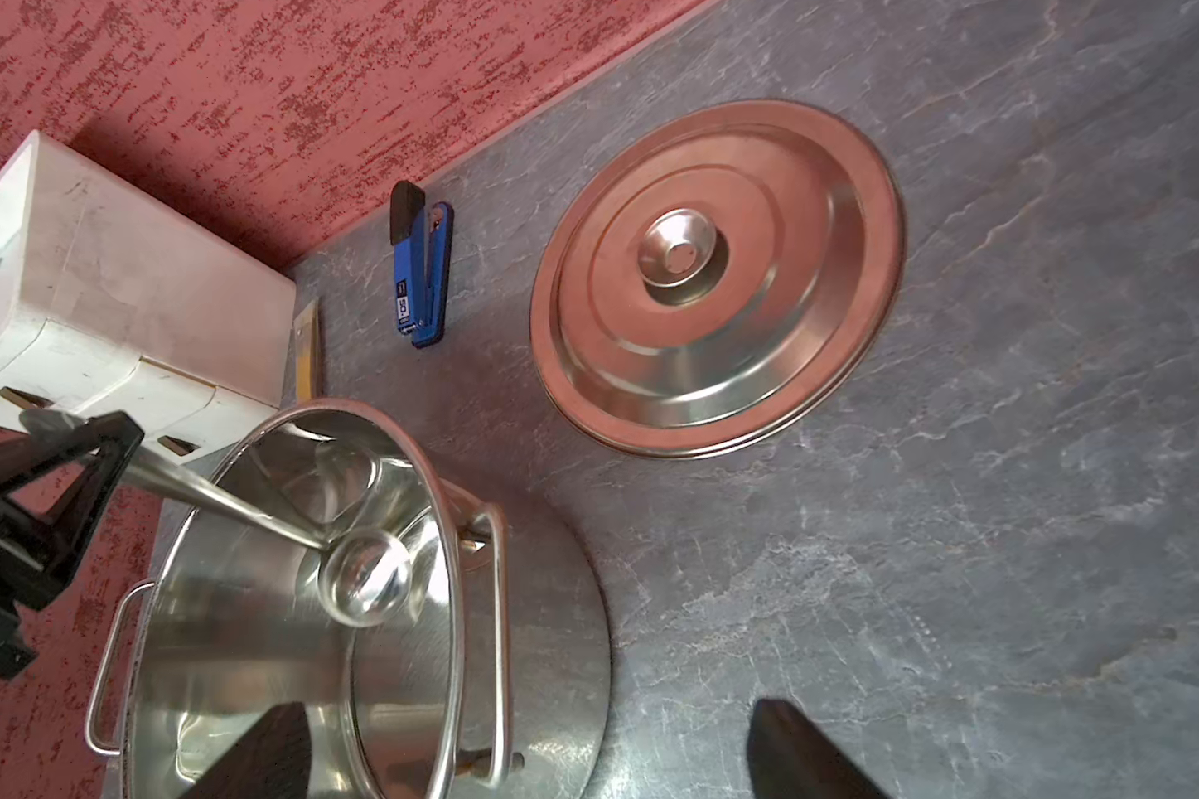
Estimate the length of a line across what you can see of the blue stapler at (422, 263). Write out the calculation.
True size ≈ 15.0 cm
Edges: (422, 191), (422, 348)
Size in pixels = 348 - 191 = 157 px
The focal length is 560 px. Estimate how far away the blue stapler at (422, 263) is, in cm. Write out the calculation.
Distance from the camera = focal length · true size / size in pixels = 560 · 15.0 / 157 = 53.5 cm
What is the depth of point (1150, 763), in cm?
22.4
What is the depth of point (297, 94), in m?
0.571
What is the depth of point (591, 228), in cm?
46.1
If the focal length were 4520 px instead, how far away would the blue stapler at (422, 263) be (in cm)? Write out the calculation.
Distance from the camera = focal length · true size / size in pixels = 4520 · 15.0 / 157 = 431.8 cm
